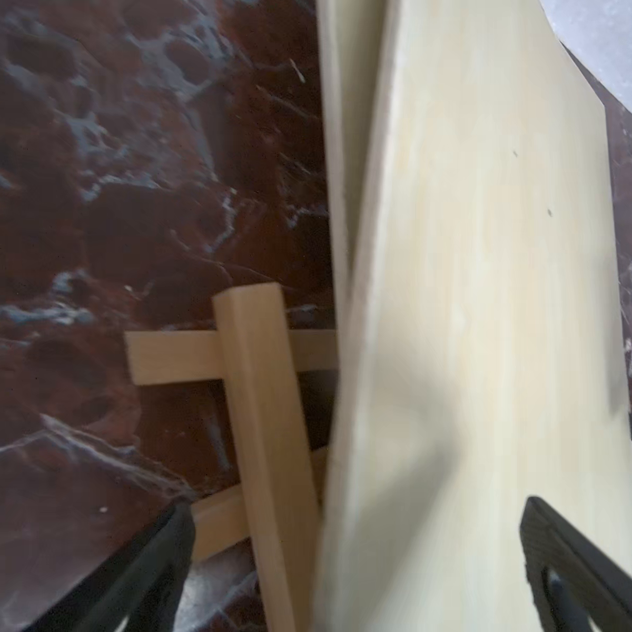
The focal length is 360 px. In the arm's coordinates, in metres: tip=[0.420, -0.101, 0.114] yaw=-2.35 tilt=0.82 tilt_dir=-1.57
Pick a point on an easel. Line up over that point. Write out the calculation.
Easel: pixel (260, 439)
Where the gripper would land: (276, 462)
Error right in the picture ≈ -0.006 m
Error up in the picture ≈ 0.009 m
Picture right, in the arm's axes = (cos(yaw), sin(yaw)) = (cos(-2.35), sin(-2.35)) = (-0.703, -0.711)
Picture up, in the arm's axes = (-sin(yaw), cos(yaw)) = (0.711, -0.703)
Move = error right × picture right + error up × picture up = -0.006 × (-0.703, -0.711) + 0.009 × (0.711, -0.703) = (0.011, -0.002) m
New position = tip + move = (0.420, -0.101) + (0.011, -0.002) = (0.431, -0.103) m
Distance to move = √(0.011² + (-0.002)²) = 0.011 m
Lined up before the move (within 0.02 m)? 0.011 < 0.02, so yes
